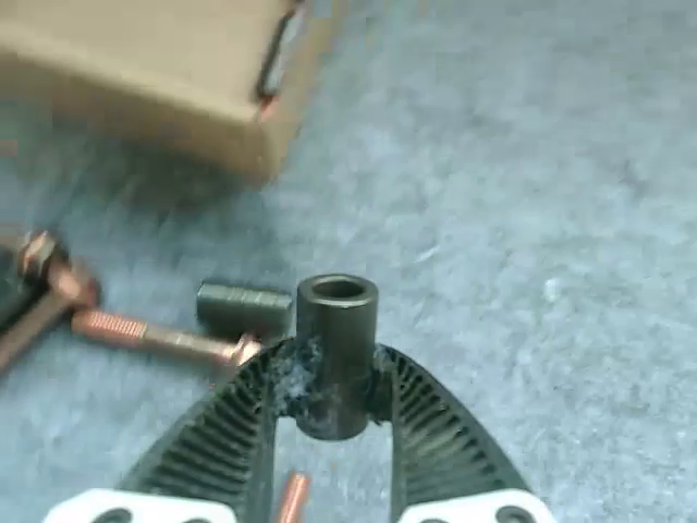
Ignore everything else; how wide is the dark metal sleeve at pixel [338, 304]?
A: 1.6 cm
B: 2.9 cm
A
what length is the dark metal sleeve at pixel [338, 304]
A: 3.7 cm
B: 2.2 cm
A
Which of these two is further from the camera: the copper bolt at pixel [294, 498], the dark metal sleeve at pixel [338, 304]?
A: the dark metal sleeve
B: the copper bolt
B
